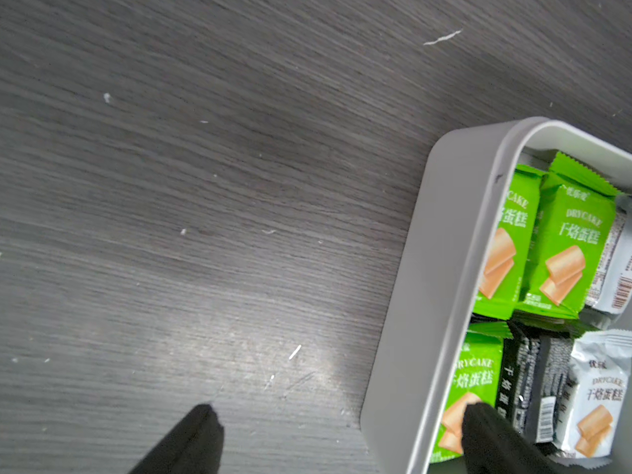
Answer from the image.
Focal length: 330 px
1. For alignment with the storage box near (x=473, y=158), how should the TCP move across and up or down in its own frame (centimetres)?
right 6.3cm, then up 5.1cm
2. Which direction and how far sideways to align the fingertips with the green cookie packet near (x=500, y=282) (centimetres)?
right 8.5cm
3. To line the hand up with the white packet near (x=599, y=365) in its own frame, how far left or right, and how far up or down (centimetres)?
right 16.5cm, then down 6.9cm
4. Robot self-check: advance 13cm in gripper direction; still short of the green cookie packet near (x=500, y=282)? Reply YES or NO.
NO
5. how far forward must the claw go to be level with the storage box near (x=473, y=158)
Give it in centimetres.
8.4cm
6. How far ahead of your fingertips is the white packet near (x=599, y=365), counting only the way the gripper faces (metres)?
0.087m
